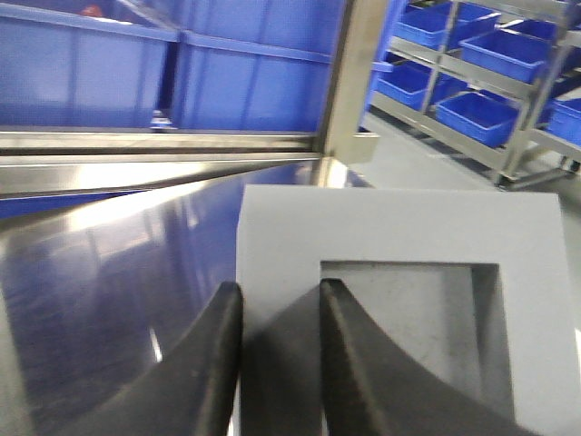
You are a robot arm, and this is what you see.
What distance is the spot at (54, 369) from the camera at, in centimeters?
40.4 cm
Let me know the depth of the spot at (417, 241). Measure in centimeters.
12.7 cm
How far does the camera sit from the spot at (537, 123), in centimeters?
242.1 cm
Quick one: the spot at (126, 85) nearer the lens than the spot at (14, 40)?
no
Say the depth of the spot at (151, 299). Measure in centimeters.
49.0 cm
